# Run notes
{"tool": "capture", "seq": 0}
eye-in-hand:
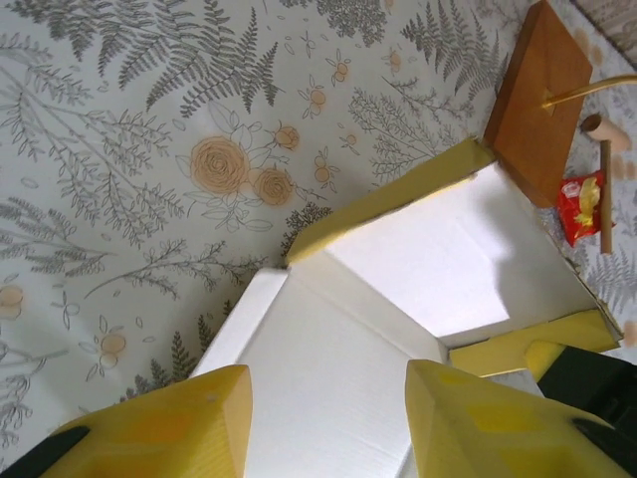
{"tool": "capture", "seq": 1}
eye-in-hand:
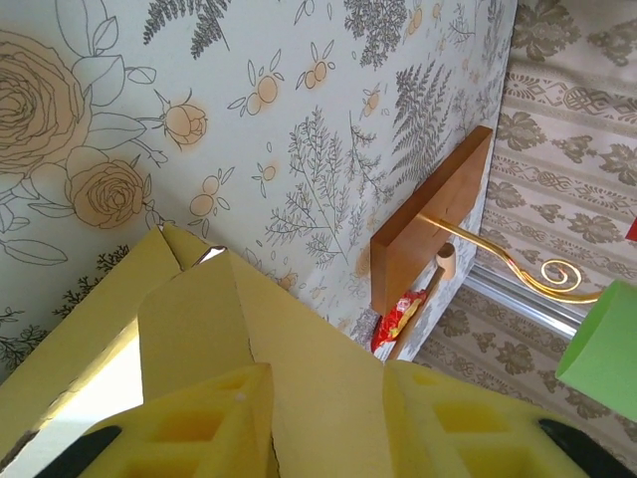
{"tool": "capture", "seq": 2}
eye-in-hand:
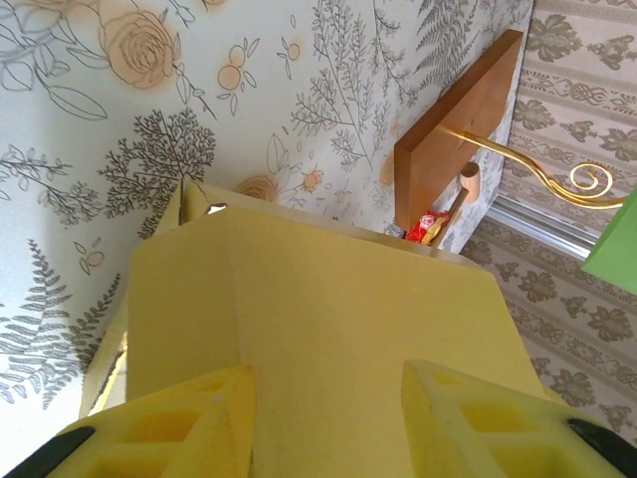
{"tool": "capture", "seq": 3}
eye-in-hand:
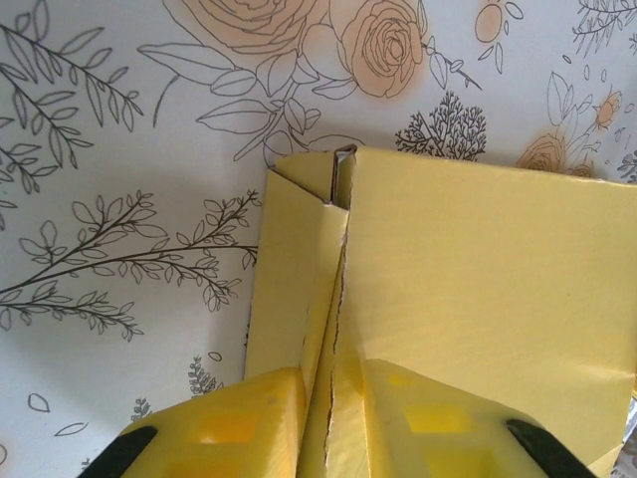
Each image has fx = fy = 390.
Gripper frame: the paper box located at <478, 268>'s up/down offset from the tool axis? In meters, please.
0.017 metres up

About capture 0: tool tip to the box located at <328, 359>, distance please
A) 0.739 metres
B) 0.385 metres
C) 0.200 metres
C

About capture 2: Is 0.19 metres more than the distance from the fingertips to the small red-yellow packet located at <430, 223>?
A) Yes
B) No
B

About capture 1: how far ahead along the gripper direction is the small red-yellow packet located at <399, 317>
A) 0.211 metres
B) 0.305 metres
B

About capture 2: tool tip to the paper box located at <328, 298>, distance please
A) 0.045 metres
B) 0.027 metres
A

